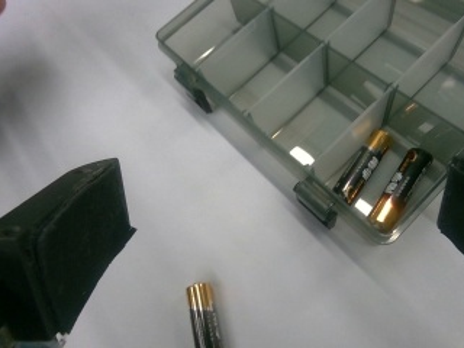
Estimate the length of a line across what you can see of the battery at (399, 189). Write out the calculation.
Actual size ≈ 1.2 cm
Opposite edges: (390, 183), (409, 195)
Size in the image = √((409 − 390)² + (195 − 183)²) = 22 px
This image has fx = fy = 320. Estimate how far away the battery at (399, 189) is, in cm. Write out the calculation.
Distance from the camera = focal length × actual size / size in the image = 320 × 1.2 / 22 = 17.5 cm
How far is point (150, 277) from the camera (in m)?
0.197
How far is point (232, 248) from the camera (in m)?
0.192
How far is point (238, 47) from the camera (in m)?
0.207
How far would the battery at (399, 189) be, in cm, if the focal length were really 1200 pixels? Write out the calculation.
Distance from the camera = focal length × actual size / size in the image = 1200 × 1.2 / 22 = 65.5 cm
